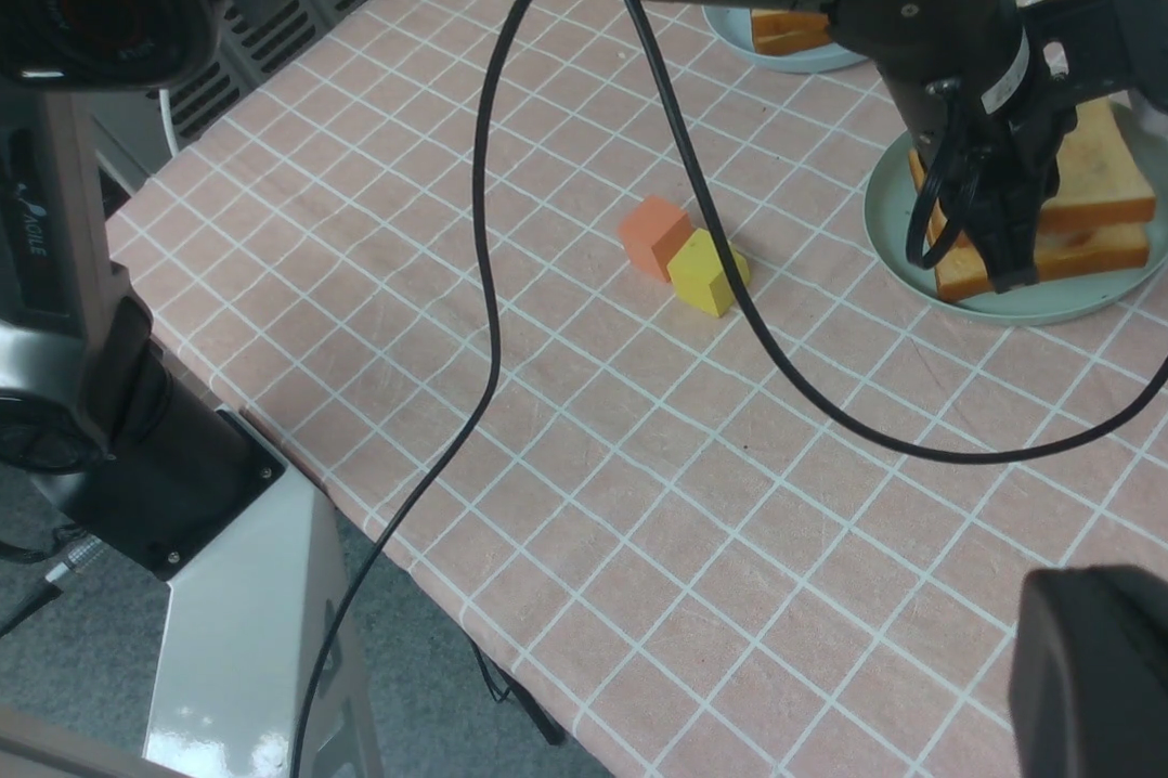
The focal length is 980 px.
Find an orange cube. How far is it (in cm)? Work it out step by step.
Position in the image: (657, 227)
Endpoints: (623, 220), (679, 248)
Apparent size = sqrt((679 - 623)^2 + (248 - 220)^2) = 63 px
Physical size: about 4.1 cm
Depth = focal length * physical size / apparent size = 980 * 4.1 / 63 = 63.8 cm
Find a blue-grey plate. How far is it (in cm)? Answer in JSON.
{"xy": [796, 61], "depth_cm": 72.3}
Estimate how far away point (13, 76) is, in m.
0.34
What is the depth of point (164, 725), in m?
0.55
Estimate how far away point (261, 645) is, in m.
0.57
